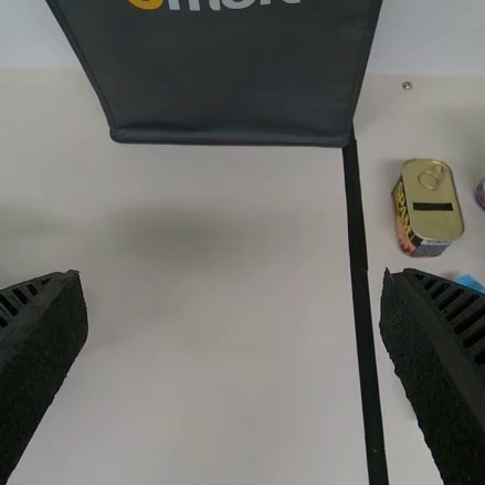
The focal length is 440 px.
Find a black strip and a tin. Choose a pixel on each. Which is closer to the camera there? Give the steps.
Black strip: at (354, 191), depth ≈ 51.8 cm
Tin: at (424, 197), depth ≈ 46.2 cm
Depths: 46.2 < 51.8
Closer to the camera: tin
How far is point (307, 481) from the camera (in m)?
0.39
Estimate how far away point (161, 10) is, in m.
0.39
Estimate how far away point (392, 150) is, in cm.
54.5
